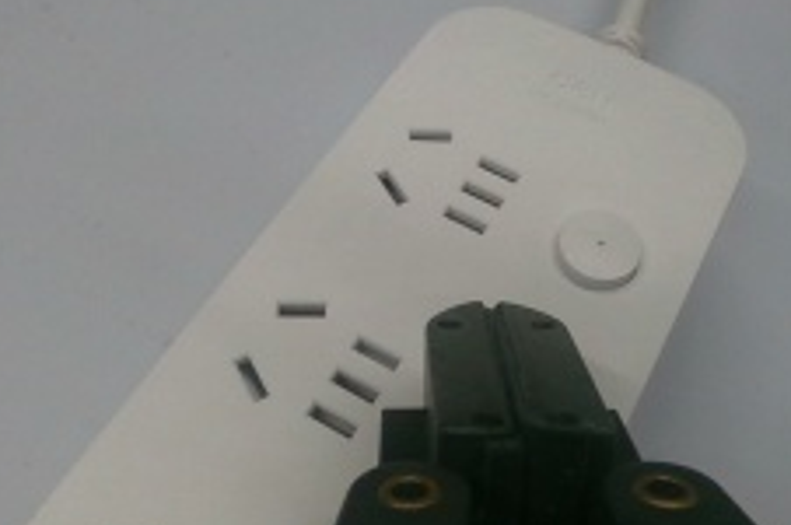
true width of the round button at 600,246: 15 millimetres
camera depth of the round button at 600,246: 130 millimetres
